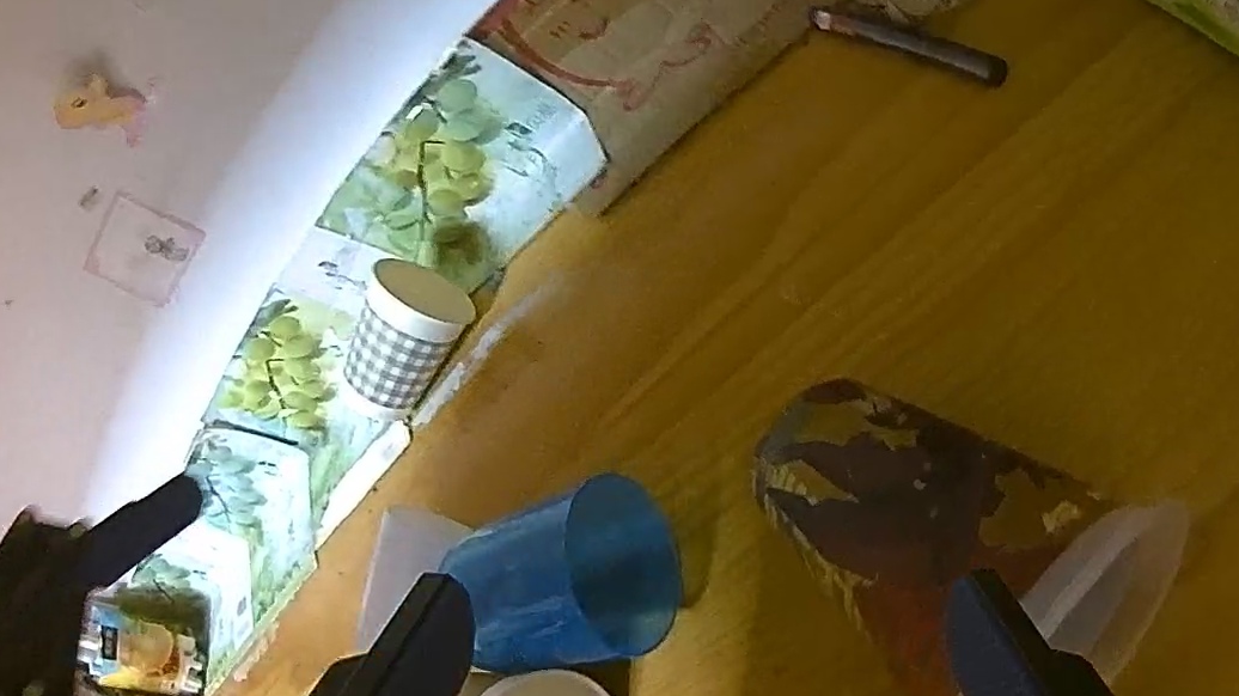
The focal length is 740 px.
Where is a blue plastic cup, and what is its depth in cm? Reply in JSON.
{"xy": [578, 578], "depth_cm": 25.2}
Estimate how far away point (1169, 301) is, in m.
0.209
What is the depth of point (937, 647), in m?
0.154
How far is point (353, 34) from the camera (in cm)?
33.3
